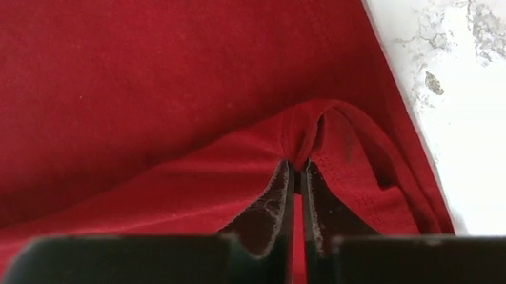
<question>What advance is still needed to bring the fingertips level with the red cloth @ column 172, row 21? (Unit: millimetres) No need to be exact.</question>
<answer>75</answer>
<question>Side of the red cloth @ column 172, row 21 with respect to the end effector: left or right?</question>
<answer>left</answer>
